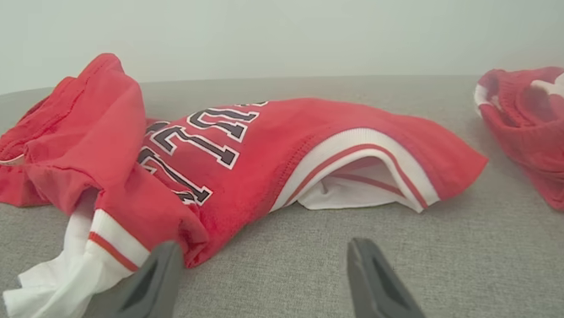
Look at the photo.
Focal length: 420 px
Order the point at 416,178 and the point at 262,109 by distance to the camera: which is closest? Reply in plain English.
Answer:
The point at 416,178, I think.
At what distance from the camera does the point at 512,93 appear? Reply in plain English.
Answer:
Close to 0.309m.
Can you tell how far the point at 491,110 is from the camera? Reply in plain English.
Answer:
Depth: 0.309m.
